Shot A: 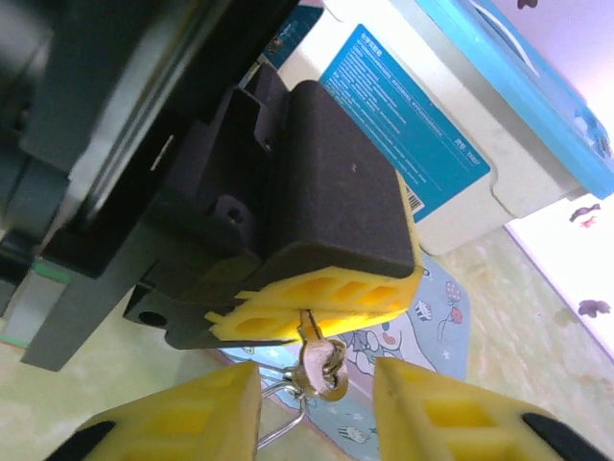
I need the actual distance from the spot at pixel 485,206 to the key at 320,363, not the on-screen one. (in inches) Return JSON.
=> {"answer_in": 12.4}
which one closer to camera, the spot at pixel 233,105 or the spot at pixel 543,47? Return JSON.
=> {"answer": "spot at pixel 233,105"}
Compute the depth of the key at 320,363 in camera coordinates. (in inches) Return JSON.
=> {"answer_in": 3.6}
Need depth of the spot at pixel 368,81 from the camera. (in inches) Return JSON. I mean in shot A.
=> {"answer_in": 14.3}
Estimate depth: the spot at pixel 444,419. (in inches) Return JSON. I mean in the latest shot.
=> {"answer_in": 2.9}
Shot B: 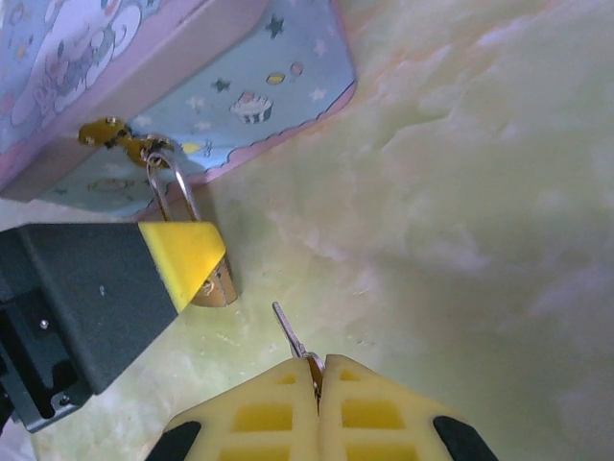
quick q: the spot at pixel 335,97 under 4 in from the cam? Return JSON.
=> {"answer": false}
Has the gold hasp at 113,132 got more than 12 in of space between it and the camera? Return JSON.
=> {"answer": false}
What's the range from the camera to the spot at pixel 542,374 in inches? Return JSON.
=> {"answer_in": 4.2}
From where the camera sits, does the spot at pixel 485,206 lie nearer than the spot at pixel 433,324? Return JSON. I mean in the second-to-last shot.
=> {"answer": false}
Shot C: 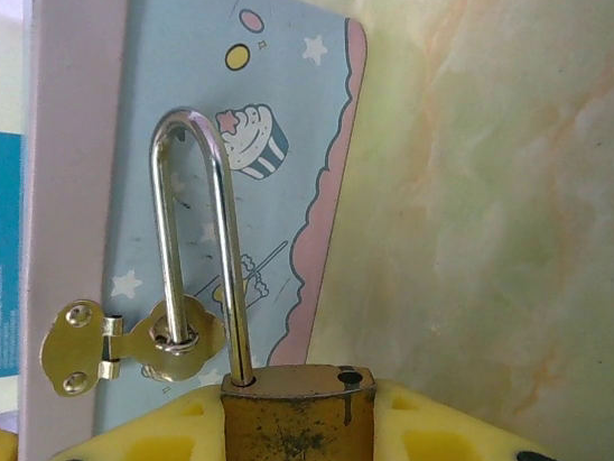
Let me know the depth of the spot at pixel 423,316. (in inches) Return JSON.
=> {"answer_in": 3.8}
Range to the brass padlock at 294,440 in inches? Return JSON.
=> {"answer_in": 3.1}
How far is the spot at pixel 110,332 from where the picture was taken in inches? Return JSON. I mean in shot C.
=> {"answer_in": 3.9}
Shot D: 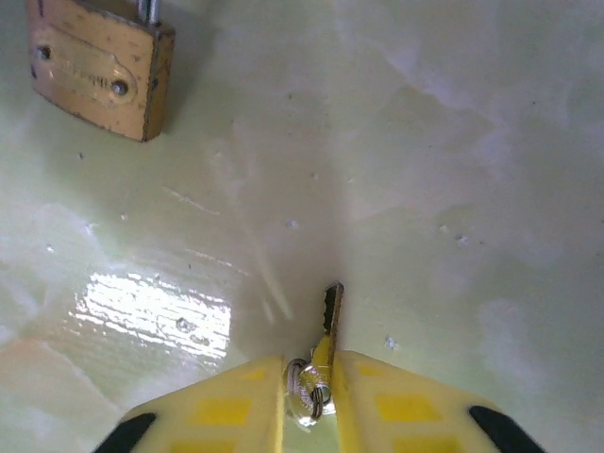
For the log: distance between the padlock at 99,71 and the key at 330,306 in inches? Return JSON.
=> {"answer_in": 2.9}
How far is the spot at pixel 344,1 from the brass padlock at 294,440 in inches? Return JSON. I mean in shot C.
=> {"answer_in": 4.4}
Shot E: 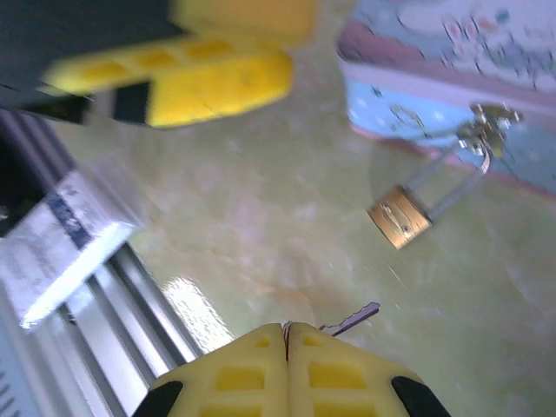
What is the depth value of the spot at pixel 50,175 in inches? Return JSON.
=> {"answer_in": 11.8}
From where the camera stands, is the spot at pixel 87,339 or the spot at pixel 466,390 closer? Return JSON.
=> {"answer": "spot at pixel 466,390"}
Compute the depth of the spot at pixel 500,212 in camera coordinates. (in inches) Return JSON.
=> {"answer_in": 8.0}
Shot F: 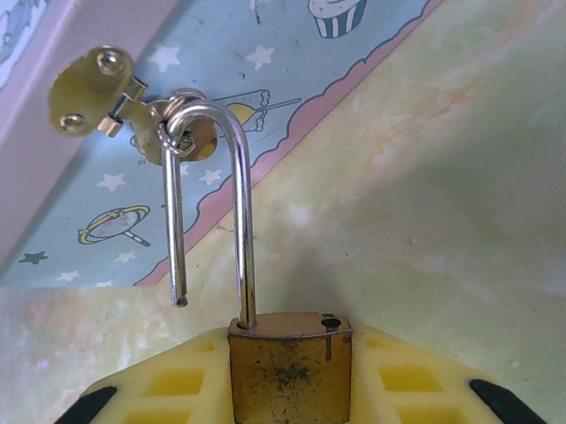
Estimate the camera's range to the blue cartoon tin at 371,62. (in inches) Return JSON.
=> {"answer_in": 4.1}
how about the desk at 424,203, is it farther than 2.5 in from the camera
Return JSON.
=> {"answer": true}
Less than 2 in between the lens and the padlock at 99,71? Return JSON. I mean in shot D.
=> {"answer": false}
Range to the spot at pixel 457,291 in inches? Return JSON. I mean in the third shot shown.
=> {"answer_in": 3.5}
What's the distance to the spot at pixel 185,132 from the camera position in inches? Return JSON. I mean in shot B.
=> {"answer_in": 6.1}
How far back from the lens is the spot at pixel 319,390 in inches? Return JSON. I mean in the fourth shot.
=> {"answer_in": 3.5}
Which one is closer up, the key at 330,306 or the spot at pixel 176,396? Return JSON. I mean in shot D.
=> {"answer": "spot at pixel 176,396"}
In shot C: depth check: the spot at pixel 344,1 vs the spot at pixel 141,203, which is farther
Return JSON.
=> {"answer": "spot at pixel 344,1"}
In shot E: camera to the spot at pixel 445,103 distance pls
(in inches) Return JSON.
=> {"answer_in": 6.7}
